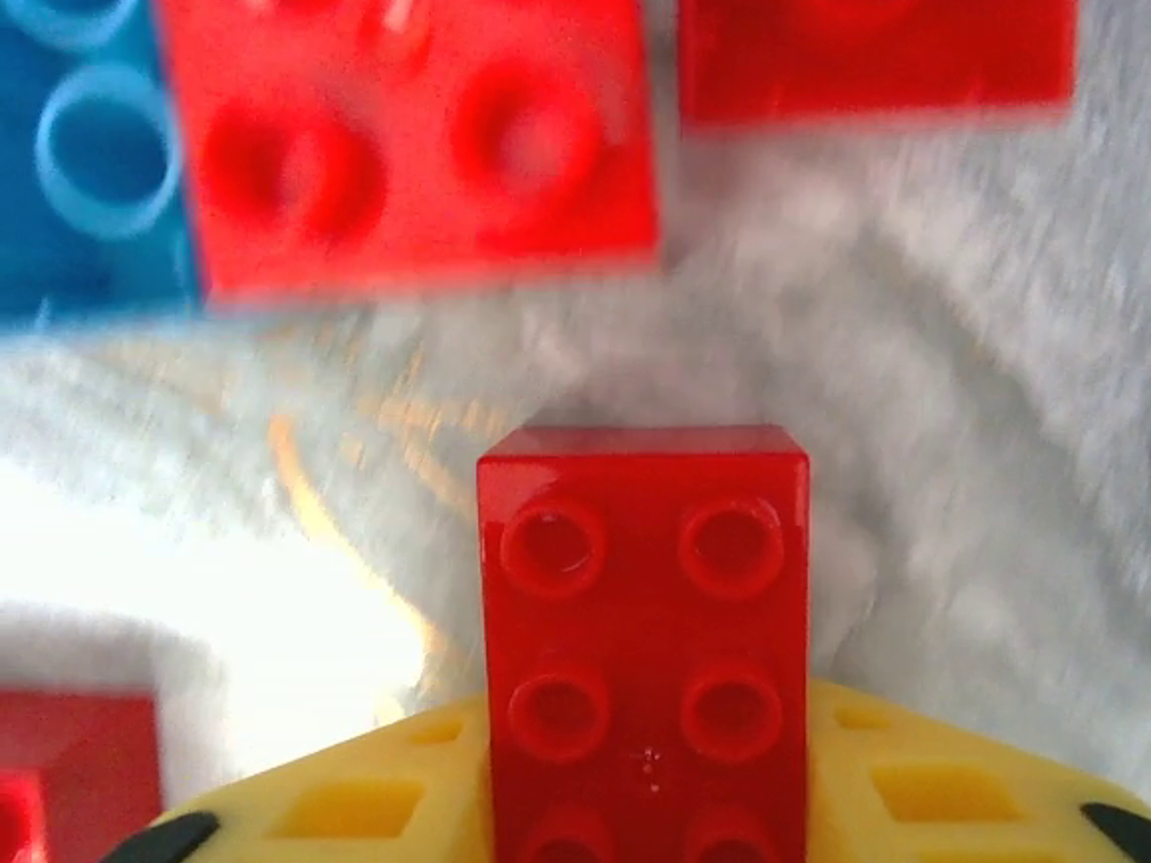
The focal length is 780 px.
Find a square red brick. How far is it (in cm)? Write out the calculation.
Location: (399, 116)
Endpoints: (183, 128), (646, 99)
Apparent size = √((646 − 183)² + (128 − 99)²) = 464 px
Actual size ≈ 3.1 cm
Depth = focal length × actual size ÷ apparent size = 780 × 3.1 ÷ 464 = 5.2 cm
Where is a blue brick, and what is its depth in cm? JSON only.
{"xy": [80, 153], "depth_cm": 6.9}
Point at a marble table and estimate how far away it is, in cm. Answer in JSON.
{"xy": [1032, 413], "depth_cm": 8.9}
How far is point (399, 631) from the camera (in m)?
0.097
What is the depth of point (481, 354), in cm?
9.1
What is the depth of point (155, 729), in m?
0.100
